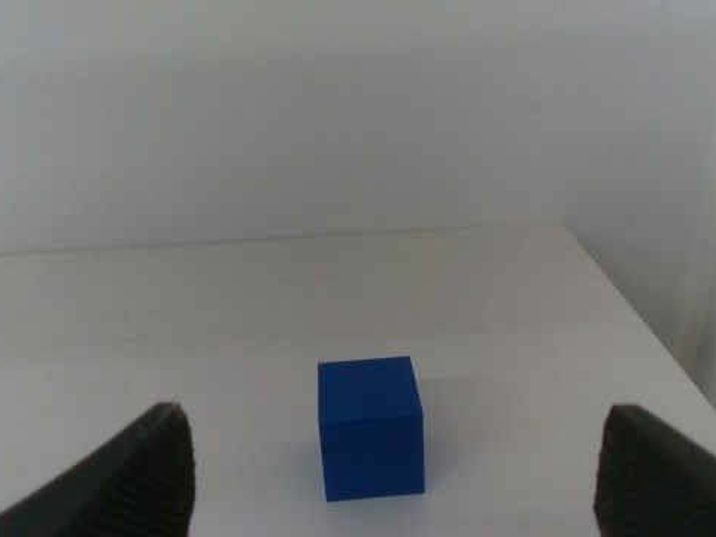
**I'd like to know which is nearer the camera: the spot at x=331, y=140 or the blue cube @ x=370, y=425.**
The blue cube @ x=370, y=425

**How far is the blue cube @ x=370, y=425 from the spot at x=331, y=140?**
36.5 cm

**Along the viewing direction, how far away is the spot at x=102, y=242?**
66.3 cm

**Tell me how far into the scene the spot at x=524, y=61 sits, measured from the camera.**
59.8 cm

